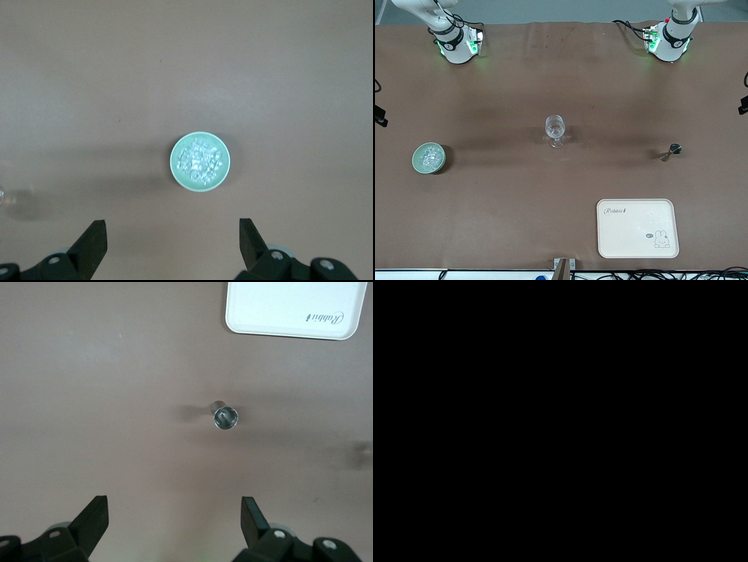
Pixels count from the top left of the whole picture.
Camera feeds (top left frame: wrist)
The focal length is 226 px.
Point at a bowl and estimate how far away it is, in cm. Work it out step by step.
Pixel: (200, 162)
Edge pixels: (169, 161), (230, 161)
Span in pixels = 230 - 169 = 61 px
Physical span: about 13.8 cm
Depth = focal length * physical span / span in pixels = 226 * 13.8 / 61 = 51.1 cm
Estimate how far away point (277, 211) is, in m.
0.567
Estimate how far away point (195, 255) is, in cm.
57.9
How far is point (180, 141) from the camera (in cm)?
50.6
